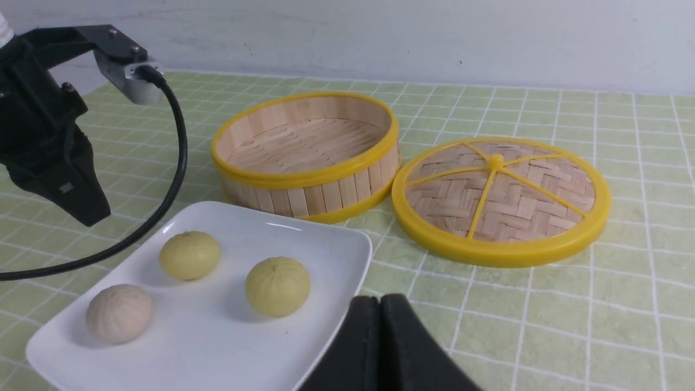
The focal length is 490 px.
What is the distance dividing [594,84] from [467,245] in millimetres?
441

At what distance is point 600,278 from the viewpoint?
428 mm

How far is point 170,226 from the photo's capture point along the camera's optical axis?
52.5cm

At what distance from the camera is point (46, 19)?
1040mm

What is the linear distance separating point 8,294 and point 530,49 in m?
0.735

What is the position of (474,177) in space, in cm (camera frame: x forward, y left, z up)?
(51.3, -12.2, 2.8)

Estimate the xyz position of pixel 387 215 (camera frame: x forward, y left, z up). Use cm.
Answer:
(53.5, -3.2, -1.2)

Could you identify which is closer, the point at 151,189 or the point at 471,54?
the point at 151,189

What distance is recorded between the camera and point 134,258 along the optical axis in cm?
49.8

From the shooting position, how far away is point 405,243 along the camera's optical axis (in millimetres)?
494

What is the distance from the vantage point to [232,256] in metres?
0.498

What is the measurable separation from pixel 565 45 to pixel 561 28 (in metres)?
0.027

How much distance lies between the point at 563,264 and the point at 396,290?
154mm

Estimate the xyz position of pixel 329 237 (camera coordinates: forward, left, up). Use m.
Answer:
(0.484, 0.028, -0.032)

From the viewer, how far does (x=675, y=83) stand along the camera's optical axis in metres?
0.705

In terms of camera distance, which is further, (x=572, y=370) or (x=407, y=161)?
(x=407, y=161)

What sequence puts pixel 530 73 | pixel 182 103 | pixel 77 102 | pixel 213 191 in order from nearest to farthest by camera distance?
pixel 77 102 < pixel 213 191 < pixel 530 73 < pixel 182 103

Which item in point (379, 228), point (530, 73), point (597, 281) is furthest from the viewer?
point (530, 73)

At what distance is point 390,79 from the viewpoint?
857mm

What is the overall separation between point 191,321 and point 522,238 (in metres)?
0.307

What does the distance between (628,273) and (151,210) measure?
1.679ft

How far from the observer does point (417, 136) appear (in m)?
0.680

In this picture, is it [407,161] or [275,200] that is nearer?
[275,200]
